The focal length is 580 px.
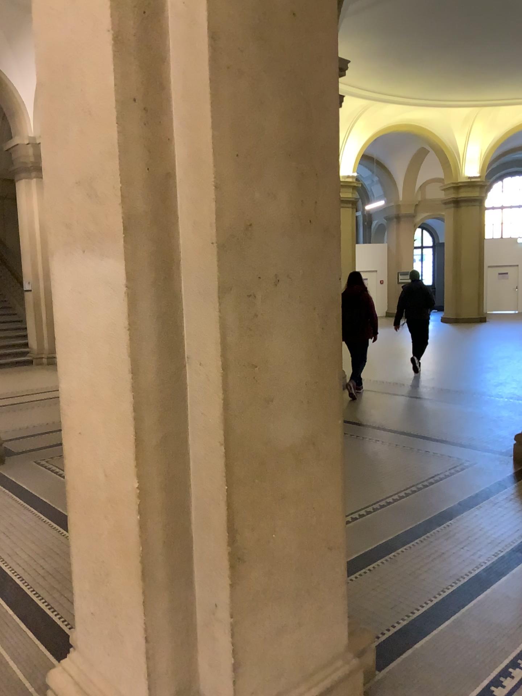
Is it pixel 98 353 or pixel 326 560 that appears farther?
pixel 326 560

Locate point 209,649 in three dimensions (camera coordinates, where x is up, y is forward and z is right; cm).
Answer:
(-96, 178, -16)

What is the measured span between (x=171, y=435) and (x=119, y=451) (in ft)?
0.53

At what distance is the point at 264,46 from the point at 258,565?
156 cm

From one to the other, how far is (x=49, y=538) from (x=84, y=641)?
1772mm

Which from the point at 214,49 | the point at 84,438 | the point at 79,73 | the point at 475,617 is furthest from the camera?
the point at 475,617

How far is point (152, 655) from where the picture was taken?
1780 mm

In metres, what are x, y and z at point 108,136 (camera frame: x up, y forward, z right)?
(0.58, 1.64, -0.43)

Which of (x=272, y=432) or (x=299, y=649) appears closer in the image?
(x=272, y=432)

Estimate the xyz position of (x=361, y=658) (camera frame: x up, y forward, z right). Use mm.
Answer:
(-1195, 2176, 383)

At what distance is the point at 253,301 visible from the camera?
1729mm

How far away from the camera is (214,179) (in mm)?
1605

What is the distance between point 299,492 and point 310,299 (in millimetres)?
632

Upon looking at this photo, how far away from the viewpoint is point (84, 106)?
5.58 ft

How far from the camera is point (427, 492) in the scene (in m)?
4.27

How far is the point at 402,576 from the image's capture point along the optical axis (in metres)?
3.10

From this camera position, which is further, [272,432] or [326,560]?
[326,560]

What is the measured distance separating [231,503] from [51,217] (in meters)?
1.15

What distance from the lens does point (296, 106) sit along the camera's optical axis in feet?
5.91

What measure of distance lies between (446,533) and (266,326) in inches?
98.5

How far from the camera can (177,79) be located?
1.64 metres

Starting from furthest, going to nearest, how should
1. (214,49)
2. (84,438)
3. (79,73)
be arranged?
(84,438), (79,73), (214,49)

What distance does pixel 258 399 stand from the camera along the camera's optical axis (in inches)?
69.6
